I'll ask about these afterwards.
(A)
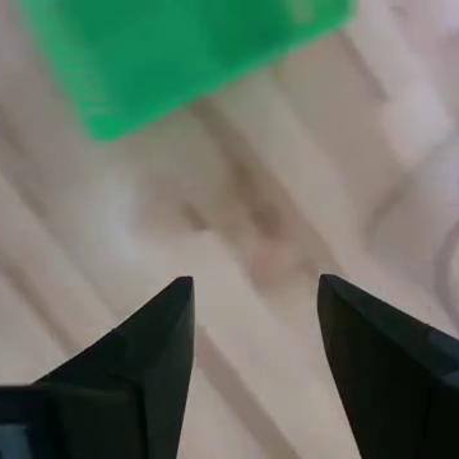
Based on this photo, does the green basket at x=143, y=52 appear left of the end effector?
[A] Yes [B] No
[A]
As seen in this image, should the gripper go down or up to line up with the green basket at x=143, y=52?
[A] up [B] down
[A]
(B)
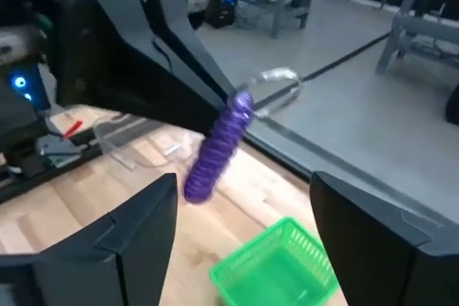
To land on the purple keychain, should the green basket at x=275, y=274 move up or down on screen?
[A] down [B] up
[B]
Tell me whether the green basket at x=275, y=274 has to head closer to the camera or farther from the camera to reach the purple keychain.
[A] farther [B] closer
[B]
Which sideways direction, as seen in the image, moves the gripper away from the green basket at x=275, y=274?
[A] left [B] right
[A]
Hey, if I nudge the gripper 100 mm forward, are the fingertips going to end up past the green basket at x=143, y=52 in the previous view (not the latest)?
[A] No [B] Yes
[A]
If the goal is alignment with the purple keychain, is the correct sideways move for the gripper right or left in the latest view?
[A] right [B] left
[B]
